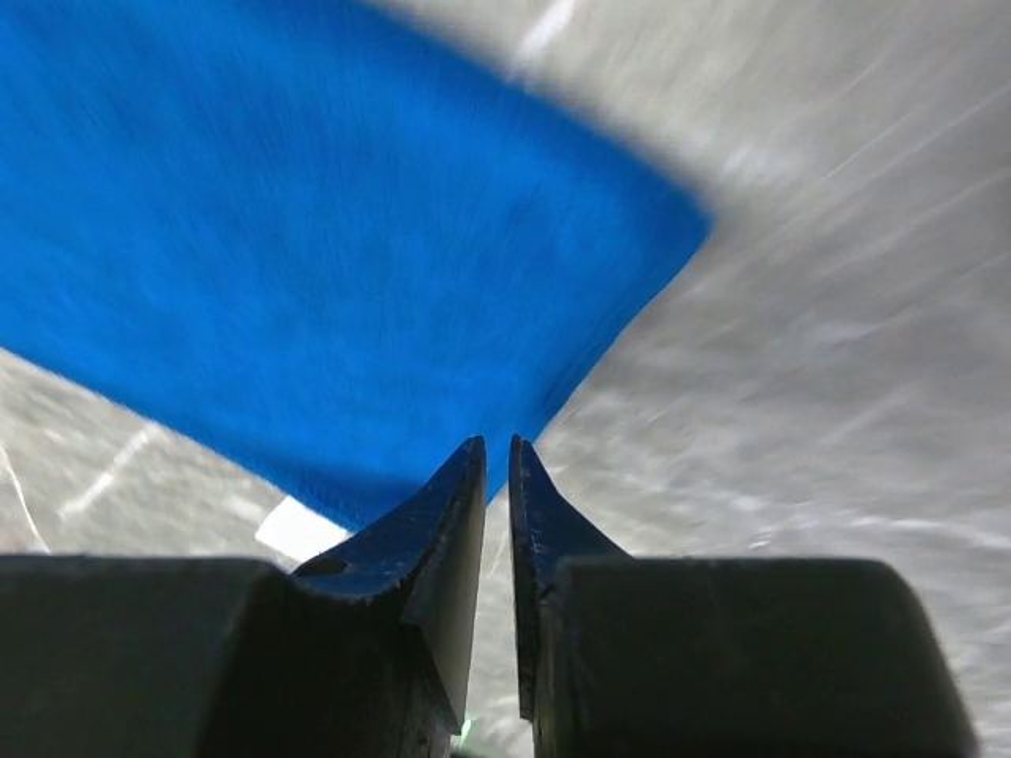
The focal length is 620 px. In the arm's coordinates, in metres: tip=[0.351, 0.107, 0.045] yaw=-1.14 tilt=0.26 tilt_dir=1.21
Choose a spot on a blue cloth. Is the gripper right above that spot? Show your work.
Blue cloth: pixel (296, 236)
Spot straight below the gripper: (518, 378)
Error right in the image ≈ -0.055 m
Error up in the image ≈ 0.039 m
Image right, in the arm's axes = (cos(yaw), sin(yaw)) = (cos(-1.14), sin(-1.14)) = (0.418, -0.909)
Image up, in the arm's axes = (-sin(yaw), cos(yaw)) = (0.909, 0.418)
Move = error right × image right + error up × image up = -0.055 × (0.418, -0.909) + 0.039 × (0.909, 0.418) = (0.012, 0.066) m
Target = tip + move = (0.351, 0.107) + (0.012, 0.066) = (0.363, 0.173) m
Distance to move = √(0.012² + 0.066²) = 0.067 m
Lined up (within 0.02 m)? 0.067 ≥ 0.02, so no
